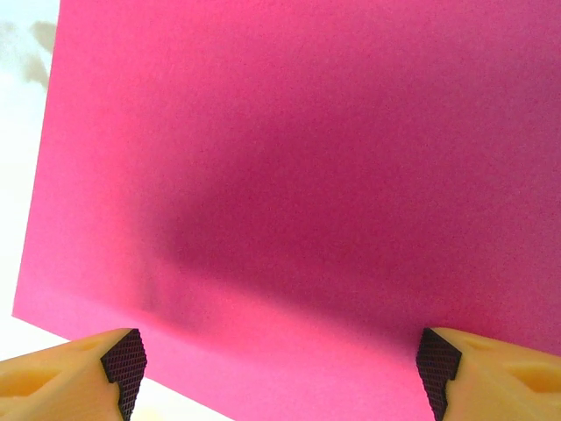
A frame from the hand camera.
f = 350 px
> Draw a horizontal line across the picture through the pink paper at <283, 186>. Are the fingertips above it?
no
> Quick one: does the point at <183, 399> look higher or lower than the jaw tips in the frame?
lower
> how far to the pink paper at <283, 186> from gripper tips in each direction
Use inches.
0.0 to the right, 1.6 up and 0.5 forward
